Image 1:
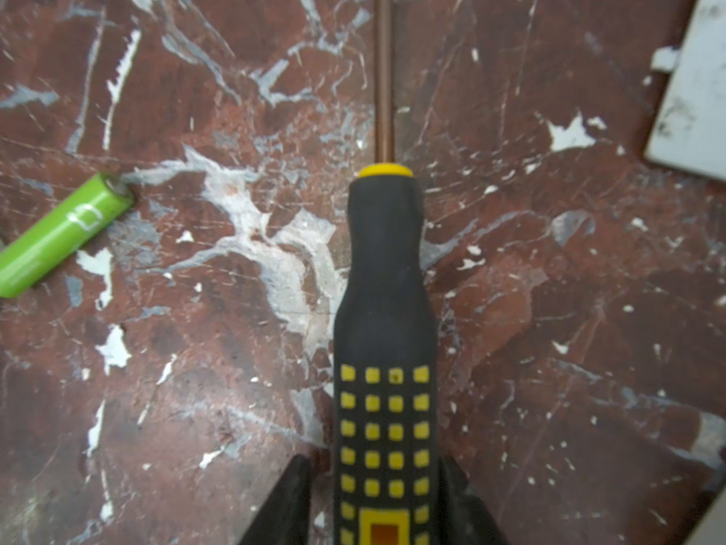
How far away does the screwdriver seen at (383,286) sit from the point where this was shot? 7.5 cm
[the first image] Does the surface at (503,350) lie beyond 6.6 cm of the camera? yep
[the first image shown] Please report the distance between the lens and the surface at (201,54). 9.7 cm
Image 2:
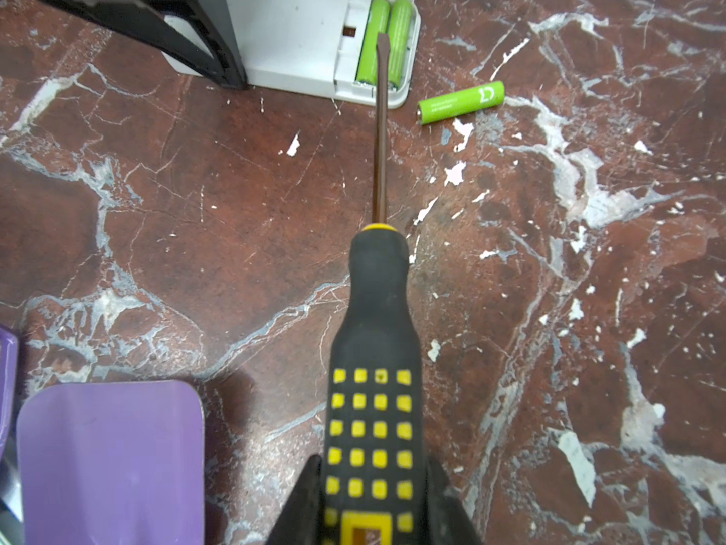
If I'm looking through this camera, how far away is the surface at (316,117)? 17.9 cm
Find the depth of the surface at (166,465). 13.7 cm
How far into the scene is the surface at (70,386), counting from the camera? 13.4 cm
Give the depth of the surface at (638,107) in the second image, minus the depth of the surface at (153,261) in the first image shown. 7.4 cm
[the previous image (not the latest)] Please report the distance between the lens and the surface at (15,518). 10.5 cm
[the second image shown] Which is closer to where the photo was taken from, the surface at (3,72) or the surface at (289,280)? the surface at (289,280)
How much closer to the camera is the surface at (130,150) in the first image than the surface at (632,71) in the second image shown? 7.9 cm
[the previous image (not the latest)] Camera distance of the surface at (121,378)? 10.2 cm
